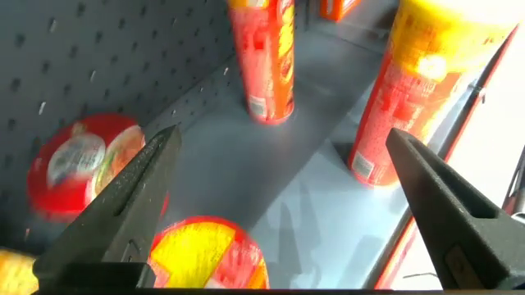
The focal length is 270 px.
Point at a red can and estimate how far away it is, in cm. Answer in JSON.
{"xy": [261, 17], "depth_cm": 25.6}
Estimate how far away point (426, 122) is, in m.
0.22
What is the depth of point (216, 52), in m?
0.36
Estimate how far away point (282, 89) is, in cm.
33.2
